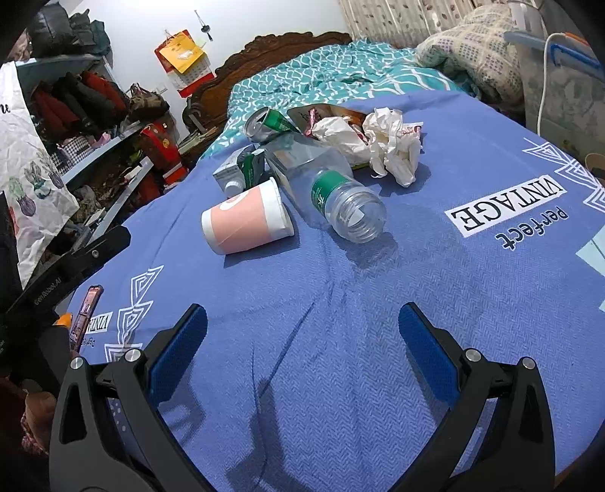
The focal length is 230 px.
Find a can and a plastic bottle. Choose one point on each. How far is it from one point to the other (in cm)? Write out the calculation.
Can: pixel (267, 123), depth ~ 28.9 cm
Plastic bottle: pixel (314, 173), depth ~ 19.8 cm
Difference in the image plane ~ 11.8 cm
Depth difference = 28.9 - 19.8 = 9.1 cm
Straight-line distance = sqrt(difference in the image plane**2 + depth difference**2) = sqrt(11.8**2 + 9.1**2) = 14.9 cm
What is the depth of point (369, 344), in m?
0.13
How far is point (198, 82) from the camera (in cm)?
165.3
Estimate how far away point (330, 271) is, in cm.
18.3
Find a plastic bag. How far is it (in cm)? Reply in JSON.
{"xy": [396, 145], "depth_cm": 19.2}
